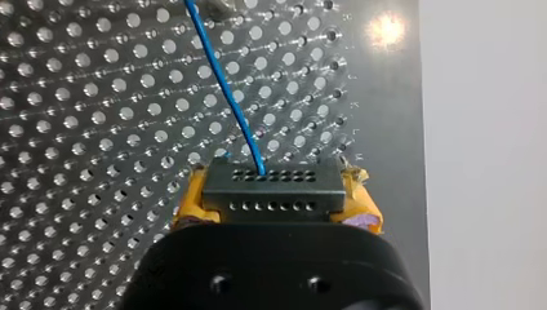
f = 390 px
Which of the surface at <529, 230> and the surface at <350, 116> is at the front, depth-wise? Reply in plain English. The surface at <350, 116>, it seems.
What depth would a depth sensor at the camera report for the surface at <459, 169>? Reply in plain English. That's 35.1 cm.
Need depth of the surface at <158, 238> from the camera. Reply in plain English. Roughly 31.1 cm.
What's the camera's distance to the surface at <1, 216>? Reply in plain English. Somewhere near 29.8 cm.
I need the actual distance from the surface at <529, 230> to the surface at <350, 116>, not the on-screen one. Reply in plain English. Approximately 22.1 cm.
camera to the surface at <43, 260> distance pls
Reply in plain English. 31.0 cm from the camera.
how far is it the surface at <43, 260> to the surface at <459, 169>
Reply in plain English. About 36.0 cm, straight-line.
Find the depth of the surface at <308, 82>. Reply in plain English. Roughly 30.4 cm.
